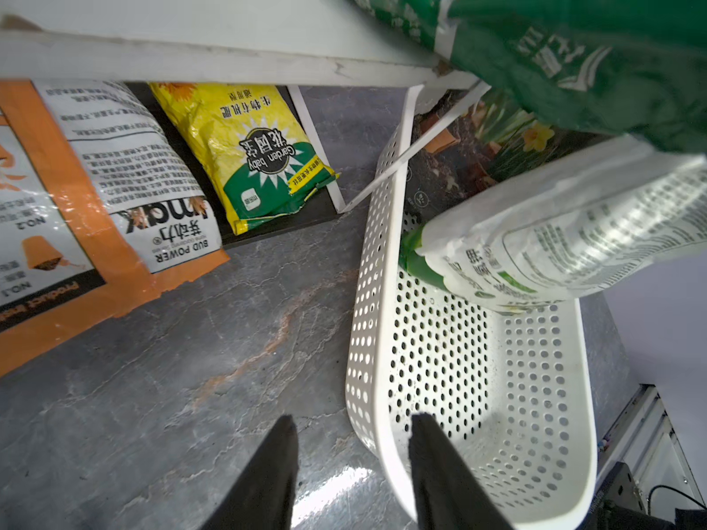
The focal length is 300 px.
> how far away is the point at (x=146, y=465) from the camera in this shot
17.8 centimetres
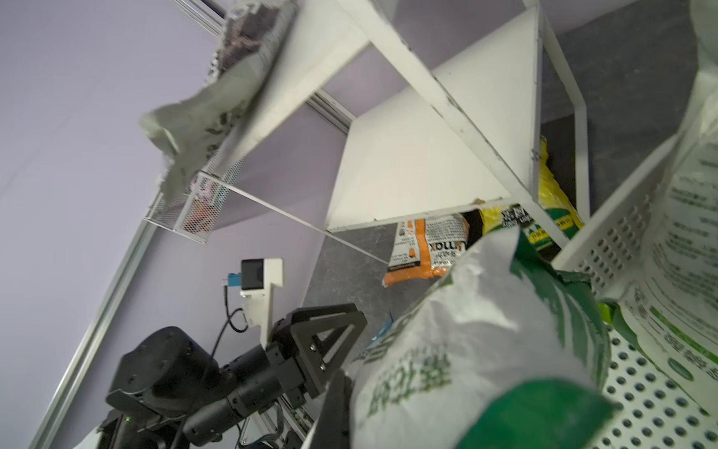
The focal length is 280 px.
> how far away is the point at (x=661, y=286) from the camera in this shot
19.6 centimetres
